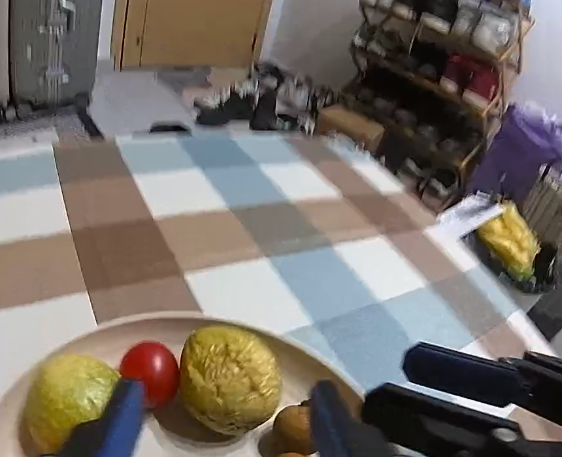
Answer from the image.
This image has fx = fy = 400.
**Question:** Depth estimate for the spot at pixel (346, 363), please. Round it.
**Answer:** It's 24 cm away.

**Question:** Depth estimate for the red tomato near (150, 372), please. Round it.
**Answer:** It's 17 cm away.

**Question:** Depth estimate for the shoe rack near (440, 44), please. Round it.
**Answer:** It's 142 cm away.

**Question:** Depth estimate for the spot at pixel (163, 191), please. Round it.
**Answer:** It's 33 cm away.

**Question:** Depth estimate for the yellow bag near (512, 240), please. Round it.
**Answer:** It's 74 cm away.

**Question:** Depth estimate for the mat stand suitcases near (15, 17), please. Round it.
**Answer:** It's 110 cm away.

